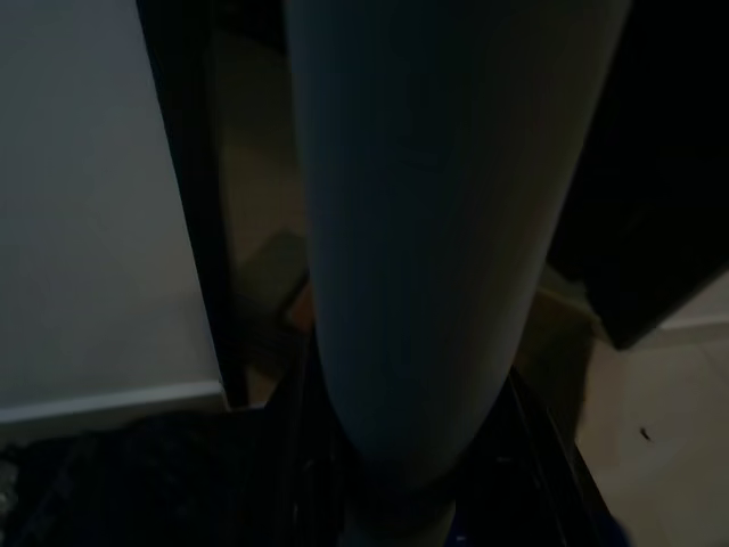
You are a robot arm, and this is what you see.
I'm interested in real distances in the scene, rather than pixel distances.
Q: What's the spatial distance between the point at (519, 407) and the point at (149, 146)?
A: about 36.1 cm
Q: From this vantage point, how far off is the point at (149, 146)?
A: about 35.4 cm
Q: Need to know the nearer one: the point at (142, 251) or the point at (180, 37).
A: the point at (180, 37)
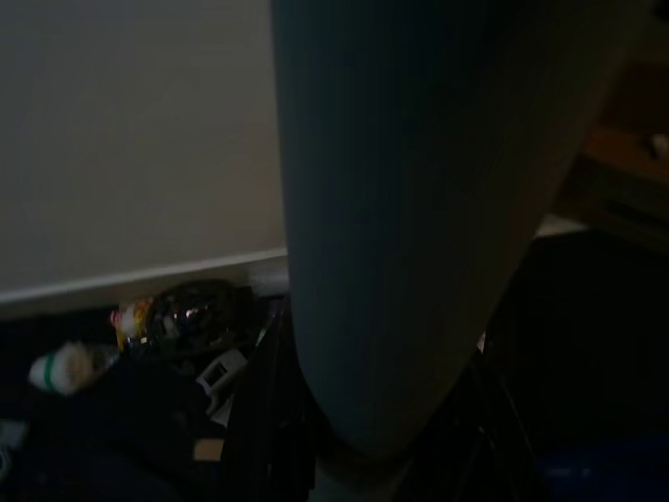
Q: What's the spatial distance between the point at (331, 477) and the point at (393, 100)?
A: about 6.7 cm
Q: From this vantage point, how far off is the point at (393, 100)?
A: about 4.4 cm
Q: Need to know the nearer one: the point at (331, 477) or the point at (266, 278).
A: the point at (331, 477)
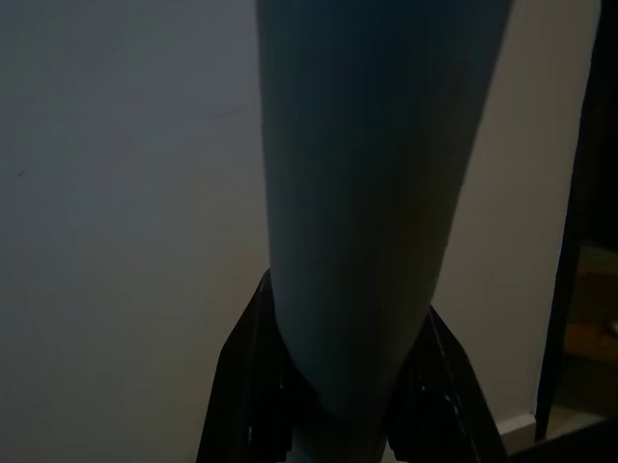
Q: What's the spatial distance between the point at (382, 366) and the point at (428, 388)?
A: about 0.8 cm
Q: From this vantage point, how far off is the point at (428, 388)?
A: about 6.4 cm
